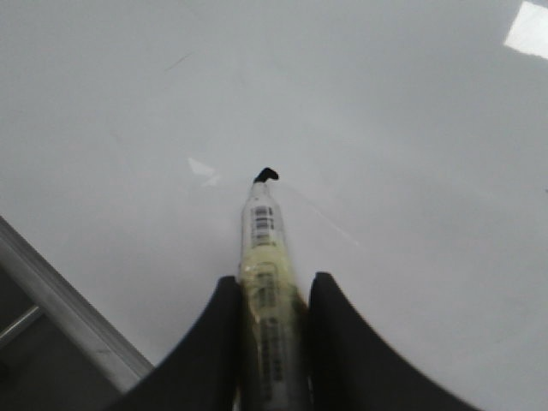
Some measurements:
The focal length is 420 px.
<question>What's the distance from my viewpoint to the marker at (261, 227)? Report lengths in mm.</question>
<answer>138 millimetres</answer>
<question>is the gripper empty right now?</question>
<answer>No, it's holding something.</answer>
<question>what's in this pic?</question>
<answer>Dark gripper fingers hold a slim, yellowish pen-like object with a black tip in front of a pale, smooth surface, with a grey edge at lower left.</answer>
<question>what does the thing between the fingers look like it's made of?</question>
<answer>It looks like translucent plastic.</answer>
